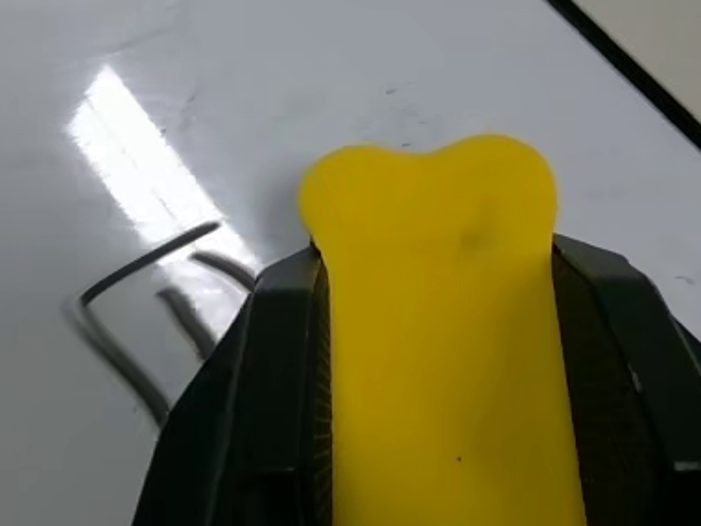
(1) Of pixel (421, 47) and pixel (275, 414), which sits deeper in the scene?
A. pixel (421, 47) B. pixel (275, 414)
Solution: A. pixel (421, 47)
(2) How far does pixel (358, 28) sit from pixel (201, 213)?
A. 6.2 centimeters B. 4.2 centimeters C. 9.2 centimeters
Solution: B. 4.2 centimeters
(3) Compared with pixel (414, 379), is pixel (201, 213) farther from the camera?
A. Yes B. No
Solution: A. Yes
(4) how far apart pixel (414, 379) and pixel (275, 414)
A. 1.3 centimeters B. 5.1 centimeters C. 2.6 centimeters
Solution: C. 2.6 centimeters
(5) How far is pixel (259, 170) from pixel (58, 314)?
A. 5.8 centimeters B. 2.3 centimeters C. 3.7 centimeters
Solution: C. 3.7 centimeters
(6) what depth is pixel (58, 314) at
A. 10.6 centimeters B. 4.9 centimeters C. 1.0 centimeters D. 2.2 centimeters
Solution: A. 10.6 centimeters
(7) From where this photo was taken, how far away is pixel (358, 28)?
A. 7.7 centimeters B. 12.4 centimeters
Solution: B. 12.4 centimeters
